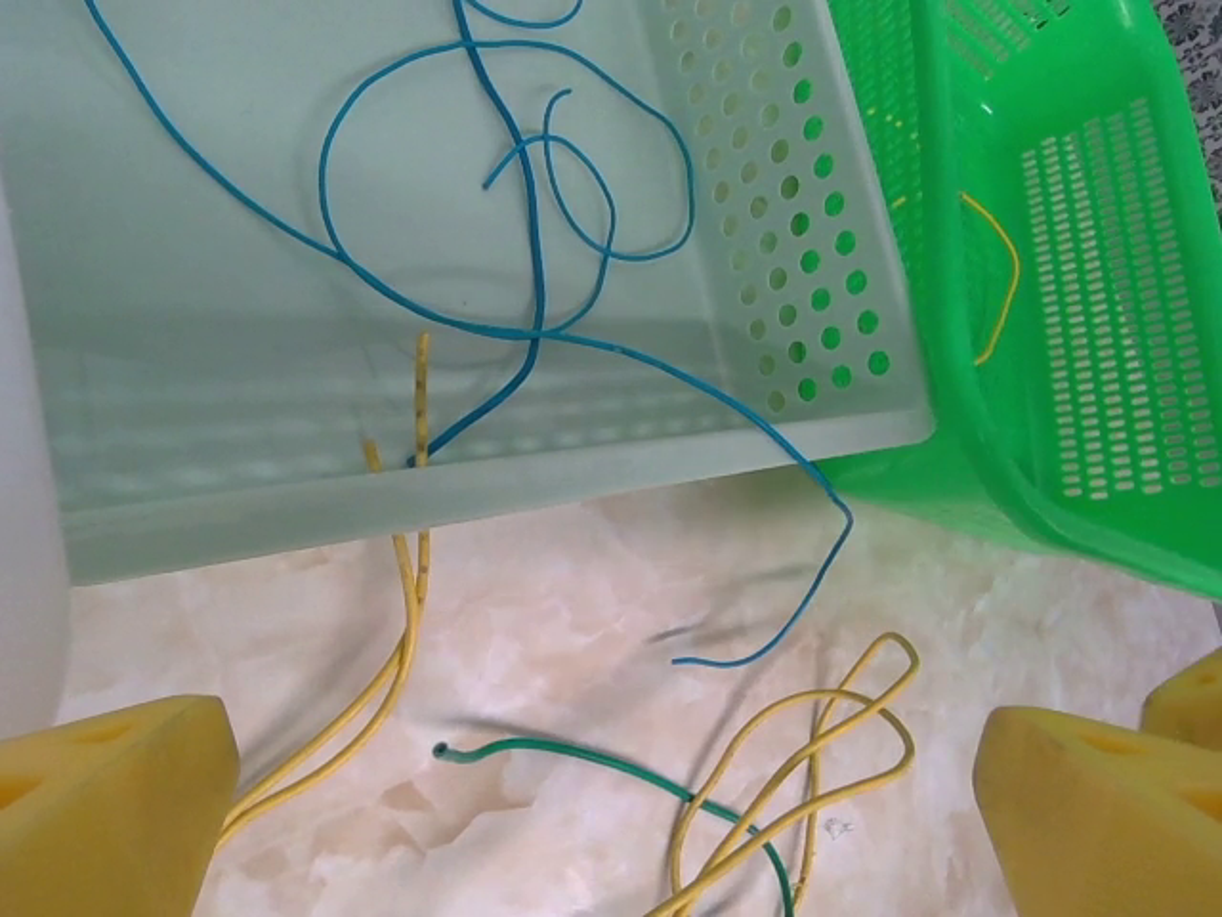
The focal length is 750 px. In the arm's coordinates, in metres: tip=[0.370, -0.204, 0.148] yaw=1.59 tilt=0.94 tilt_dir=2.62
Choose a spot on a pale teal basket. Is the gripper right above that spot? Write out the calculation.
Pale teal basket: pixel (802, 247)
Where the gripper would land: (314, 719)
Offset right in the image ~ 0.142 m
Offset up in the image ~ 0.166 m
Image right, in the arm's axes = (cos(yaw), sin(yaw)) = (cos(1.59), sin(1.59)) = (-0.019, 1.000)
Image up, in the arm's axes = (-sin(yaw), cos(yaw)) = (-1.000, -0.019)
Move = offset right * image right + offset up * image up = 0.142 * (-0.019, 1.000) + 0.166 * (-1.000, -0.019) = (-0.169, 0.139) m
New position = tip + move = (0.370, -0.204) + (-0.169, 0.139) = (0.201, -0.065) m
Length of the move = sqrt((-0.169)**2 + 0.139**2) = 0.219 m
Lined up (within 0.02 m)? 0.219 >= 0.02, so no
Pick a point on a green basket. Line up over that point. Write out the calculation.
Green basket: pixel (1089, 383)
Where the gripper would land: (314, 719)
Offset right in the image ~ 0.386 m
Offset up in the image ~ 0.176 m
Image right, in the arm's axes = (cos(yaw), sin(yaw)) = (cos(1.59), sin(1.59)) = (-0.019, 1.000)
Image up, in the arm's axes = (-sin(yaw), cos(yaw)) = (-1.000, -0.019)
Move = offset right * image right + offset up * image up = 0.386 * (-0.019, 1.000) + 0.176 * (-1.000, -0.019) = (-0.183, 0.383) m
New position = tip + move = (0.370, -0.204) + (-0.183, 0.383) = (0.187, 0.179) m
Length of the move = sqrt((-0.183)**2 + 0.383**2) = 0.424 m
Lined up before moving (within 0.02 m)? 0.424 >= 0.02, so no
